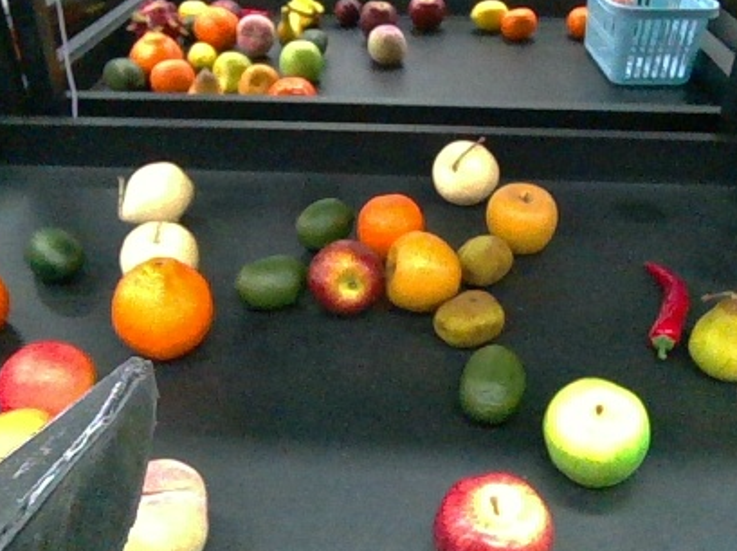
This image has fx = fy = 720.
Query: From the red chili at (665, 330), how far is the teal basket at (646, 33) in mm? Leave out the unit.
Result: 854
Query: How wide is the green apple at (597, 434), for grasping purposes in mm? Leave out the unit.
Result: 82
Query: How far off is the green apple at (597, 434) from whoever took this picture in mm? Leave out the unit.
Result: 570
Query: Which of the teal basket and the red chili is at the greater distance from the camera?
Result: teal basket
